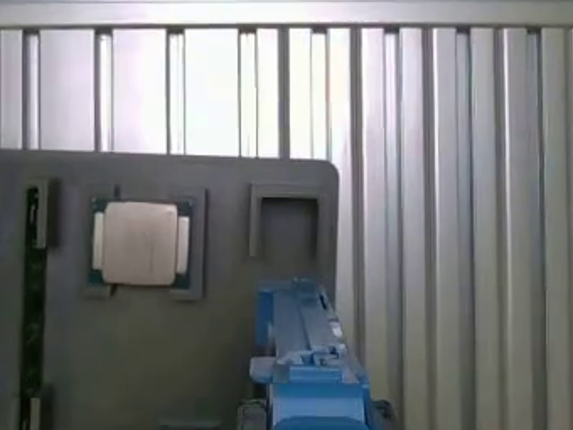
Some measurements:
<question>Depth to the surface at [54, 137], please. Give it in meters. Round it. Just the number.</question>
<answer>0.35</answer>
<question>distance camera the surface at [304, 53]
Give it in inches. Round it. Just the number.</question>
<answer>14</answer>
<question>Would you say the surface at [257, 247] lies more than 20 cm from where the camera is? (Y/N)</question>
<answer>Y</answer>
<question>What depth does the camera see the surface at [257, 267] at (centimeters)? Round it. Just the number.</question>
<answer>35</answer>
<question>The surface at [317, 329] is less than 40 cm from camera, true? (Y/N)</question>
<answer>Y</answer>
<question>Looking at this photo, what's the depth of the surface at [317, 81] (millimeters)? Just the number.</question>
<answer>360</answer>
